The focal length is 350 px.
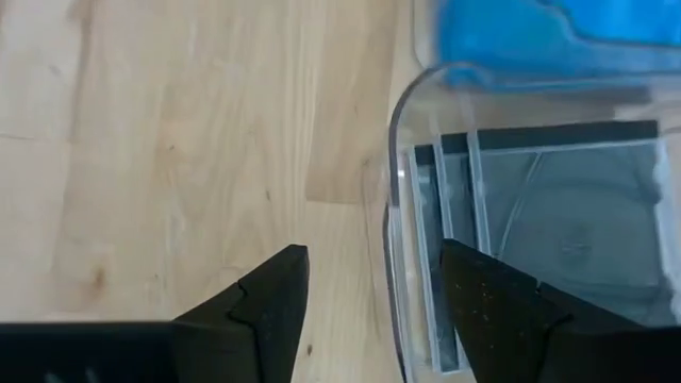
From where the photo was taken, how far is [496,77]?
0.226 metres

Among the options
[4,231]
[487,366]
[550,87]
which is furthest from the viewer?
[550,87]

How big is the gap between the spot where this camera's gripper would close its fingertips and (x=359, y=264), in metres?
0.113

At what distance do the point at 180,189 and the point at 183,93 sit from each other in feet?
0.196

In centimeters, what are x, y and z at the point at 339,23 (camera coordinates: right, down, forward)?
(-0.3, -11.2, 22.9)

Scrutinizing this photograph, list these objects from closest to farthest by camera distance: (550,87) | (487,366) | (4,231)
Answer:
(487,366) → (4,231) → (550,87)

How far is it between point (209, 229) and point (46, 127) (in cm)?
11.1

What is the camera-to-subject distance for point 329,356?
0.696ft

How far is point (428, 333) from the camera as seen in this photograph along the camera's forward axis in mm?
218

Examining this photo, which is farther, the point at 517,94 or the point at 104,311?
the point at 517,94

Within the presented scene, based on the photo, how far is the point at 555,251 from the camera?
0.702ft

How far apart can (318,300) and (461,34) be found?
186mm

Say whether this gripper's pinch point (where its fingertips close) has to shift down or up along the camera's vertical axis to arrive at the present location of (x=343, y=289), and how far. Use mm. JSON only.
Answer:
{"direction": "down", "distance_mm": 42}

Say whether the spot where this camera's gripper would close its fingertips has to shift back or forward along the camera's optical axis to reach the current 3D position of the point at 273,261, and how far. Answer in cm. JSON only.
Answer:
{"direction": "back", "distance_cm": 2.2}

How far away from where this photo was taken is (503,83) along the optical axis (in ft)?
0.762

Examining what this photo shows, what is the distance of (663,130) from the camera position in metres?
0.254

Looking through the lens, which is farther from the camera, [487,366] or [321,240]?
[321,240]

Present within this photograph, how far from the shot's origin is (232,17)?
220mm

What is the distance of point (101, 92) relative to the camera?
0.206 m

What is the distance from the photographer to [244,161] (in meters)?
0.214

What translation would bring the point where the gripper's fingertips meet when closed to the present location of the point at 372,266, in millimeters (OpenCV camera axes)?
(8, 28, 111)

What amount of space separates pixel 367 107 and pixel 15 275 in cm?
22.6

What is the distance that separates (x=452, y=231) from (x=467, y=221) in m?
0.011

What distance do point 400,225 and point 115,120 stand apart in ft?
0.609

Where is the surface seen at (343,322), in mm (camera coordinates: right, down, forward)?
(0, 81, 215)

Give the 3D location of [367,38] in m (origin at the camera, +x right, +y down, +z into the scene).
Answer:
(0.016, -0.103, 0.231)
